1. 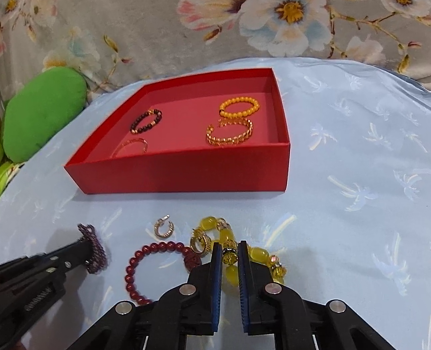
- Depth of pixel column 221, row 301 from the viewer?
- Maybe 11.9 centimeters.
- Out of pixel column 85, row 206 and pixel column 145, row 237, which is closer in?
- Pixel column 145, row 237.
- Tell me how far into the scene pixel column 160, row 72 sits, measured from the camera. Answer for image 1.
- I'd estimate 53.9 centimeters.
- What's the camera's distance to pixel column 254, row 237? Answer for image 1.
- It's roughly 14.9 centimeters from the lens.
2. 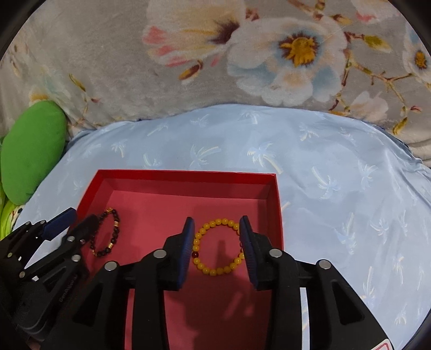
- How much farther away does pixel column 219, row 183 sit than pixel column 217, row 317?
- That's about 6.4 centimeters.
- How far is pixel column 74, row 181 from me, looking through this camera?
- 24.8 centimeters.
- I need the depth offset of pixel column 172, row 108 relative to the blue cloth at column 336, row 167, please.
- 14.2 centimeters, approximately.
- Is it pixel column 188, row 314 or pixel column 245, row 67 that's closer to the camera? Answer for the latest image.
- Pixel column 188, row 314, I think.
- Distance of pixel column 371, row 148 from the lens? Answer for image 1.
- Depth: 19.8 centimeters.
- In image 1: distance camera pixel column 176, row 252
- Roughly 15.3 centimeters from the viewpoint.
